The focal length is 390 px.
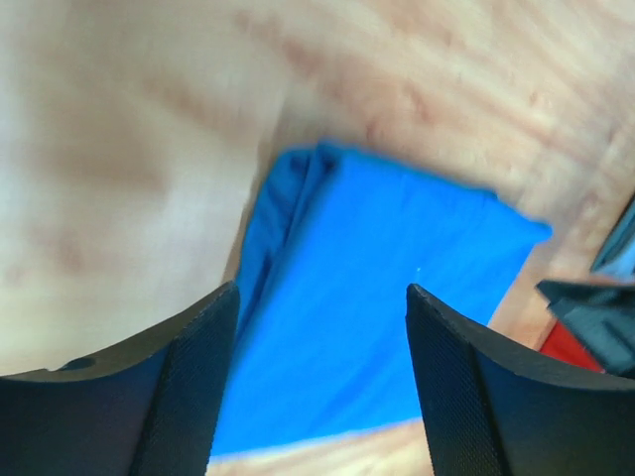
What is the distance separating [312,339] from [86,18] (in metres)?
0.182

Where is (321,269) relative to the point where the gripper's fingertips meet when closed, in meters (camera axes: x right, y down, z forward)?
(0.000, -0.006, 0.055)

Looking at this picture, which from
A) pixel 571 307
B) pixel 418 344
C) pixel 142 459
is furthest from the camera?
pixel 571 307

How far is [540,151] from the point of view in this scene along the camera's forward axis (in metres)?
0.308

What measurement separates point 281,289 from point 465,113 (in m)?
0.160

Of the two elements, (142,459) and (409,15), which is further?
(409,15)

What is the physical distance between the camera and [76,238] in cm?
15.8

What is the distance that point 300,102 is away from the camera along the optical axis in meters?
0.182

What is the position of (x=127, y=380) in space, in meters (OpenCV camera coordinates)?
(-0.033, 0.024, 0.065)

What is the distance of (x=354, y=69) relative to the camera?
189 millimetres

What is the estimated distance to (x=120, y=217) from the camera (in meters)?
0.164

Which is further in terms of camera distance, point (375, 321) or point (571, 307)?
point (571, 307)

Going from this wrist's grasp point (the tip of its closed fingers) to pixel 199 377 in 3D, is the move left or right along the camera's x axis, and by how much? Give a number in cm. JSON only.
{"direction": "left", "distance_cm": 3.2}

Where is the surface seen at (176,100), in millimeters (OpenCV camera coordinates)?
(-59, -56, 154)

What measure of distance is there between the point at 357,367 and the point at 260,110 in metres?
0.180

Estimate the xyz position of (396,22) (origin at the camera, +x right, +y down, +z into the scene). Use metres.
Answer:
(0.035, -0.107, 0.188)

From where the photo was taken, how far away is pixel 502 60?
23.8 cm

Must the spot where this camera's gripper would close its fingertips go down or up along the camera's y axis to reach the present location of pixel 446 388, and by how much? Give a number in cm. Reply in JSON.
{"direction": "down", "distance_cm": 1.8}

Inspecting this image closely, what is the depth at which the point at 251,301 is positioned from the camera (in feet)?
0.658

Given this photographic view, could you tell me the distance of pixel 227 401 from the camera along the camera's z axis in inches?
8.36

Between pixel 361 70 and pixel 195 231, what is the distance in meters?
0.113

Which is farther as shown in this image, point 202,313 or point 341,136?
point 341,136

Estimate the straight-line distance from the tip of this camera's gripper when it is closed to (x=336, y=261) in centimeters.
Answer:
5.8

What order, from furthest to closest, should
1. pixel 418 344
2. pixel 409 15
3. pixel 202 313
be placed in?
pixel 409 15
pixel 418 344
pixel 202 313

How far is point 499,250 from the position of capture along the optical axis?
0.954ft

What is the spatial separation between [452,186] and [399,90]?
2.67 inches

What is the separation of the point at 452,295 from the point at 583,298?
12.7 cm
